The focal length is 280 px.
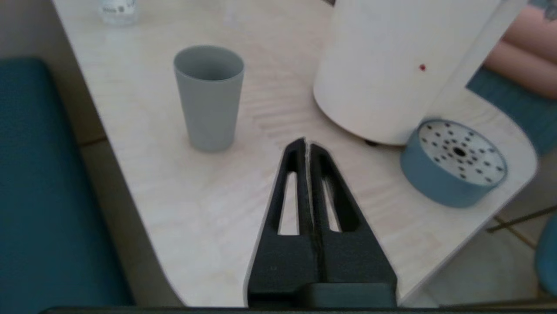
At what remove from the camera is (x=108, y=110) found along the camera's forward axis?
399 mm

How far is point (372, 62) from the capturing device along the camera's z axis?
0.348 metres

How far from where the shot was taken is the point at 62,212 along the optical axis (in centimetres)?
57.7

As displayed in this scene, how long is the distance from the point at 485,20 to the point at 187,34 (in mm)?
521

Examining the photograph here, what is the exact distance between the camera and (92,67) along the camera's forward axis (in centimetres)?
46.4

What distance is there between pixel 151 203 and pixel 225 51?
19.3 centimetres

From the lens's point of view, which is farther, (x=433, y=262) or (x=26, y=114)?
(x=26, y=114)

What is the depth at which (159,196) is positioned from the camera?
316mm

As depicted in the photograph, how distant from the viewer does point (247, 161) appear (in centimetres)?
37.2

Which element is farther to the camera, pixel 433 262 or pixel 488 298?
pixel 488 298

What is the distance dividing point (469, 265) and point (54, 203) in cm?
139.0

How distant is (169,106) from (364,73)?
0.923ft

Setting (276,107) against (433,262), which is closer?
(433,262)

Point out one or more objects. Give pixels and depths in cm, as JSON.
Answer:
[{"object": "cup", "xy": [210, 100], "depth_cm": 31.1}]

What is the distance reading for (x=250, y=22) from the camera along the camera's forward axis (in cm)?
68.5

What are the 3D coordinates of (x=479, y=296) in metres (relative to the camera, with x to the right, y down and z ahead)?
(0.752, 0.504, 1.053)

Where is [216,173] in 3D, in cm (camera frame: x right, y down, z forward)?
(-7.7, 1.5, 35.0)

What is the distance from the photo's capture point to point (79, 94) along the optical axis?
1101 millimetres
